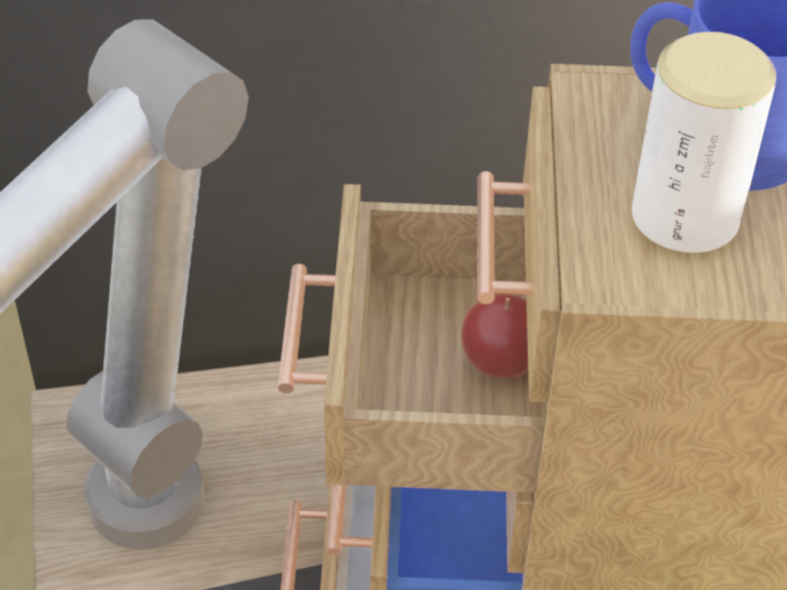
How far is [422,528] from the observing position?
1.27 metres

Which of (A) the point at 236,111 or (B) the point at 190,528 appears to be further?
(B) the point at 190,528

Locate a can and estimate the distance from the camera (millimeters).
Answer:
[702,140], 872 millimeters

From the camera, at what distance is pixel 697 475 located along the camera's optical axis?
1.01m

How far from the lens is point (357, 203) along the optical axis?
1122mm

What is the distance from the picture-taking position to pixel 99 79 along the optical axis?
1.12m

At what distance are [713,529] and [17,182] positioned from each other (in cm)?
53.4

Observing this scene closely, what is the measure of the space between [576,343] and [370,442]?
173 millimetres

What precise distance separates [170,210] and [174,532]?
34.6 centimetres

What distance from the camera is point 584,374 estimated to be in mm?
944

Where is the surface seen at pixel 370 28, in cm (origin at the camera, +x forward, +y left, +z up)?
(137.5, 2.0, 23.6)

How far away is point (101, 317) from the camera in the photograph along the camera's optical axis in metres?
1.58

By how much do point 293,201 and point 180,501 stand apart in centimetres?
31.9

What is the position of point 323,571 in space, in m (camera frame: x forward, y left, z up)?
(1.252, 0.056, -0.223)

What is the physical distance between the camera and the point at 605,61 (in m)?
1.45

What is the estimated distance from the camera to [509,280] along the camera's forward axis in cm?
118.9

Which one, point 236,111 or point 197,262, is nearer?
point 236,111
